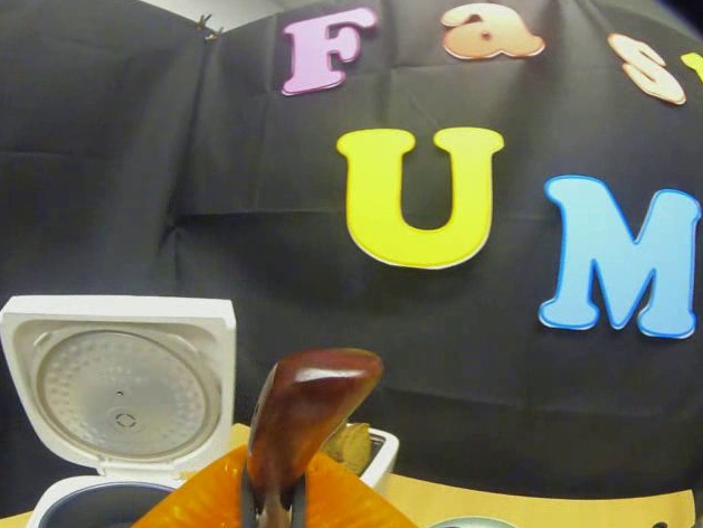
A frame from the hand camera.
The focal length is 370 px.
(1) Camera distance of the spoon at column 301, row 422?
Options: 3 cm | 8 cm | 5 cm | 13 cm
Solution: 8 cm
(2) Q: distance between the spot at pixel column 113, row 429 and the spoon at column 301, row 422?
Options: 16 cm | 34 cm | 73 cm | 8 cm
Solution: 34 cm
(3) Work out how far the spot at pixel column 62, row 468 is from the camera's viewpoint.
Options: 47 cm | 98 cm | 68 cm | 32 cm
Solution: 68 cm
